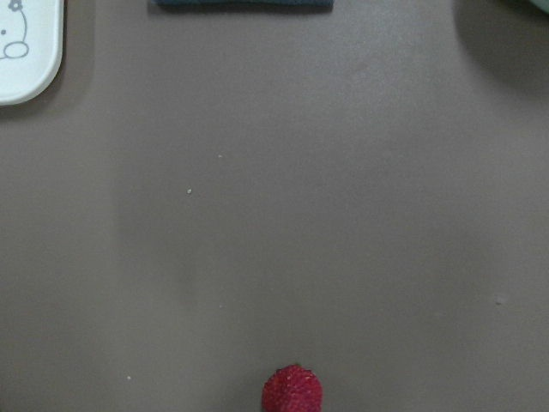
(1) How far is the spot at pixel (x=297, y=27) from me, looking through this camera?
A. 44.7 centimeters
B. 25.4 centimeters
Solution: B
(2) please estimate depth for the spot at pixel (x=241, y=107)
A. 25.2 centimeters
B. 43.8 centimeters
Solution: A
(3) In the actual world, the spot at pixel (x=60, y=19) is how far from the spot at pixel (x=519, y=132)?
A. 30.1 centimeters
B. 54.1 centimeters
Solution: A
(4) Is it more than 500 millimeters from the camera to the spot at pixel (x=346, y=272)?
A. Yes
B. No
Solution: B
